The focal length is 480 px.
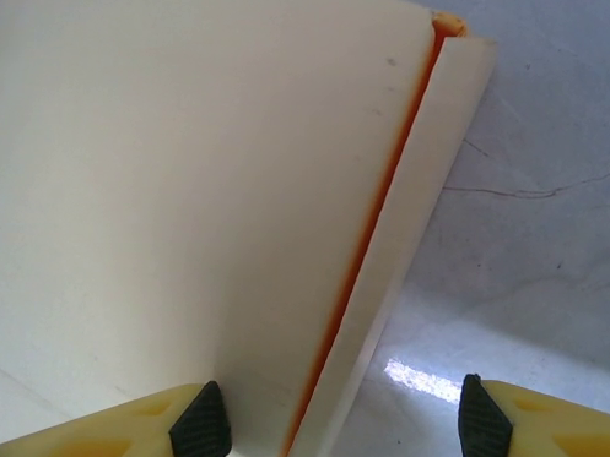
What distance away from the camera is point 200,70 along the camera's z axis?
86 mm

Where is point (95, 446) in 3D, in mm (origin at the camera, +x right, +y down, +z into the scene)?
(-30, 32, 72)

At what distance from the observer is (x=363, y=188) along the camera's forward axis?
0.08 m

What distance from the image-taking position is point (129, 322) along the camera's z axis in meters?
0.10

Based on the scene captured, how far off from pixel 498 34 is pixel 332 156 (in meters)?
0.05

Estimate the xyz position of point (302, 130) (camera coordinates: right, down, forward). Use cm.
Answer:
(0.0, -1.6, 8.0)

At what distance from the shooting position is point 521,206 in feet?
0.33

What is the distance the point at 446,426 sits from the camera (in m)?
0.12

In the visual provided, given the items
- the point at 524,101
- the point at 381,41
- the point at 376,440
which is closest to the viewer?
the point at 381,41

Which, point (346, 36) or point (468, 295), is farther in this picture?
point (468, 295)

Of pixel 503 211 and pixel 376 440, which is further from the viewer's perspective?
pixel 376 440

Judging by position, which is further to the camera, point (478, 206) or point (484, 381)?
point (478, 206)

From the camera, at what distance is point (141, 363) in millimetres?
99

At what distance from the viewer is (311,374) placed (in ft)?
0.29

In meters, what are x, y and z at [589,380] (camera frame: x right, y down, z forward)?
(0.062, 0.033, 0.102)

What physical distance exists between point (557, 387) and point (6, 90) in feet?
0.44

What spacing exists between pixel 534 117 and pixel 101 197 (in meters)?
0.09

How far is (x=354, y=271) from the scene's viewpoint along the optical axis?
0.273 feet

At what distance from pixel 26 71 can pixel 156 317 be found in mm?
57

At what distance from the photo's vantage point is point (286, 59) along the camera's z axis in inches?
3.13

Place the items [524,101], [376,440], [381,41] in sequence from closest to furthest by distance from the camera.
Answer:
[381,41] < [524,101] < [376,440]

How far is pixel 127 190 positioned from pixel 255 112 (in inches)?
1.20
